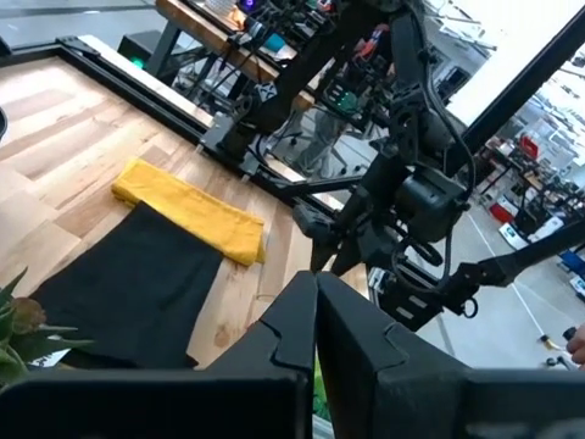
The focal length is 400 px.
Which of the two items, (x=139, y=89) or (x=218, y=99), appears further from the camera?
(x=218, y=99)

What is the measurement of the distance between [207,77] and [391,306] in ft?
7.797

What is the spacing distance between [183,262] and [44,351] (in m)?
0.246

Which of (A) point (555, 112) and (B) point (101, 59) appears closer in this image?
(B) point (101, 59)

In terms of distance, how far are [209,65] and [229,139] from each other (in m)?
2.007

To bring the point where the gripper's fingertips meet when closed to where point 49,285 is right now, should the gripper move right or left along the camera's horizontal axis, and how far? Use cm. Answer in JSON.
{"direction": "left", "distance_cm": 24.9}

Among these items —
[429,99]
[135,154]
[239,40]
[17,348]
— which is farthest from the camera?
[239,40]

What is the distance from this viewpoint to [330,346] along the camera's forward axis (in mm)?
83

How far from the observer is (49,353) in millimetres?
269

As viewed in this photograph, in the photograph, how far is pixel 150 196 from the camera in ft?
1.858

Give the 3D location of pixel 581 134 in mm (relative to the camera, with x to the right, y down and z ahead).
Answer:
(3229, -946, 4433)

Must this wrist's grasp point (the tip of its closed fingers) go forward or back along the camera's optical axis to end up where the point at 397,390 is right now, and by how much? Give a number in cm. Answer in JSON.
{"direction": "back", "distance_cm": 5.9}

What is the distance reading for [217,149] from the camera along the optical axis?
0.781 metres

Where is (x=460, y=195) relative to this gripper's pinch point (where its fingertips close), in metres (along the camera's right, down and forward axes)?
(0.192, -0.048, 0.365)

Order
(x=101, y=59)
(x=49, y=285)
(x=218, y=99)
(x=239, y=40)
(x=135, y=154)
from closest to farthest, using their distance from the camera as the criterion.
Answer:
(x=49, y=285)
(x=135, y=154)
(x=101, y=59)
(x=239, y=40)
(x=218, y=99)

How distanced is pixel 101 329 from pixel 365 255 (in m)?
0.313

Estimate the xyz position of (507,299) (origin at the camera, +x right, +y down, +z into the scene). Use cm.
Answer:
(223.7, 83.2, 412.2)

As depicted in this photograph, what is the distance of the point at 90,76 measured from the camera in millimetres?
740

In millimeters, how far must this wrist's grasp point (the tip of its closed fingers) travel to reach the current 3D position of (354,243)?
416

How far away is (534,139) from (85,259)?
17.627ft

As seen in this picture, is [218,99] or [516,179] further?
[516,179]

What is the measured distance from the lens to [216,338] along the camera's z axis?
0.465 m

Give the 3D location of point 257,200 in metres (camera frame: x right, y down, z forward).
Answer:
(-0.069, -0.037, 0.771)

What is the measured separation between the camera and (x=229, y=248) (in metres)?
0.587

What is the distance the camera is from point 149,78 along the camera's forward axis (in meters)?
0.880

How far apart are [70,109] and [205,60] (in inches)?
79.83

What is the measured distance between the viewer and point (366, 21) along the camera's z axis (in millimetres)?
614
